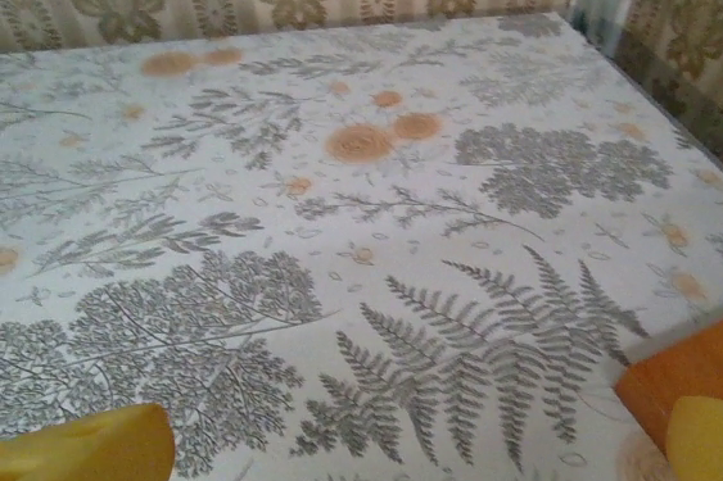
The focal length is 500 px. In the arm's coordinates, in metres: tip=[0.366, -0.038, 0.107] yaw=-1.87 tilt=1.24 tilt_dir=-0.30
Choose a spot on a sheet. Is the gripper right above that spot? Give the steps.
Sheet: pixel (380, 254)
Where the gripper would land: below the picture
Error right in the picture ≈ -0.016 m
Error up in the picture ≈ 0.134 m
Picture right, in the arm's axes = (cos(yaw), sin(yaw)) = (cos(-1.87), sin(-1.87)) = (-0.295, -0.956)
Picture up, in the arm's axes = (-sin(yaw), cos(yaw)) = (0.956, -0.295)
Move = error right × picture right + error up × picture up = -0.016 × (-0.295, -0.956) + 0.134 × (0.956, -0.295) = (0.133, -0.024) m
New position = tip + move = (0.366, -0.038) + (0.133, -0.024) = (0.499, -0.062) m
Length of the move = √(0.133² + (-0.024)²) = 0.135 m
Lined up (within 0.02 m)? 0.135 ≥ 0.02, so no
